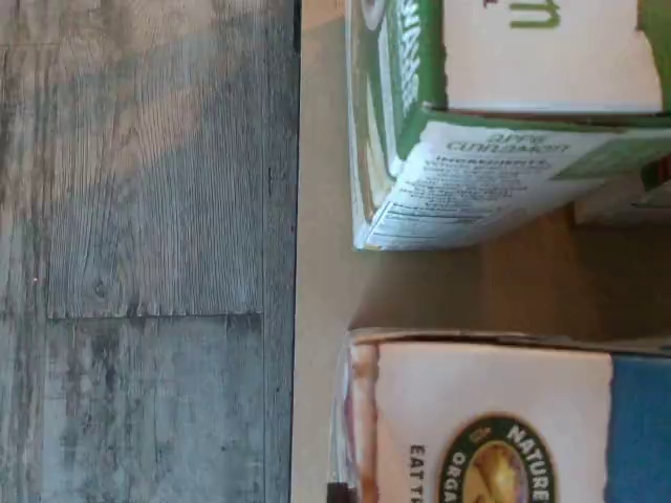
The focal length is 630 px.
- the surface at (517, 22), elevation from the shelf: 20.3 centimetres
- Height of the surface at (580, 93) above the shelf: 20.3 centimetres
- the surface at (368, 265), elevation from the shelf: 0.0 centimetres
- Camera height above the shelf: 31.7 centimetres
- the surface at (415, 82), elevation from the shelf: 20.0 centimetres
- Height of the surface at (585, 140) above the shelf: 19.3 centimetres
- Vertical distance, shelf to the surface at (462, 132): 19.5 centimetres
